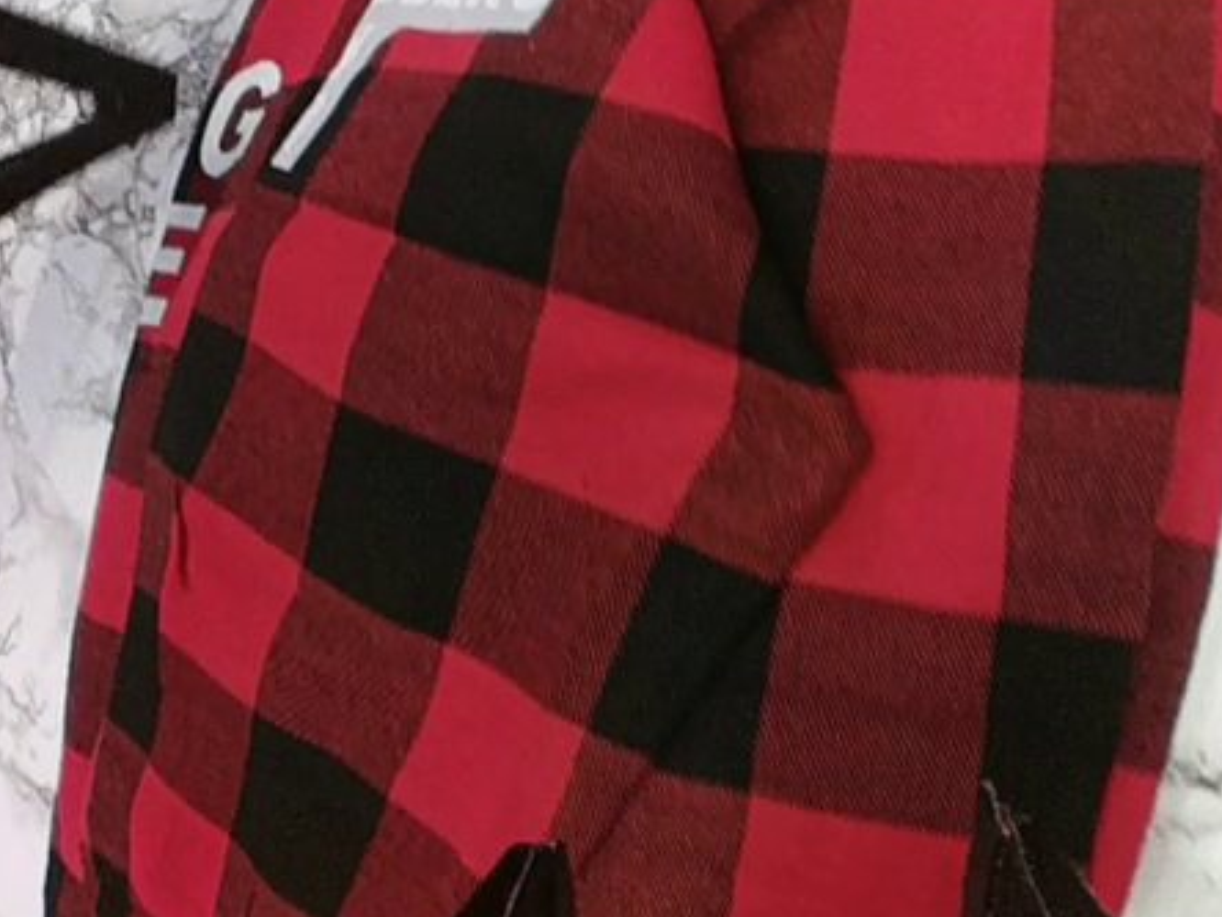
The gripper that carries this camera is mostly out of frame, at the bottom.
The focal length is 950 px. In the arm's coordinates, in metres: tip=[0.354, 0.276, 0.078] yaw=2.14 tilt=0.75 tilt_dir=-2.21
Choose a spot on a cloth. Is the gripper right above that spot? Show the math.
Cloth: at (683, 392)
Going straight down, the gripper lands at: (853, 798)
Offset right in the picture: about -0.026 m
Offset up in the picture: about 0.069 m
Picture right, in the arm's axes = (cos(yaw), sin(yaw)) = (cos(2.14), sin(2.14)) = (-0.539, 0.842)
Picture up, in the arm's axes = (-sin(yaw), cos(yaw)) = (-0.842, -0.539)
Move = offset right * picture right + offset up * picture up = -0.026 * (-0.539, 0.842) + 0.069 * (-0.842, -0.539) = (-0.044, -0.059) m
Target = tip + move = (0.354, 0.276) + (-0.044, -0.059) = (0.310, 0.217) m
Distance to move = sqrt((-0.044)^2 + (-0.059)^2) = 0.074 m
Lined up (within 0.02 m)? 0.074 >= 0.02, so no
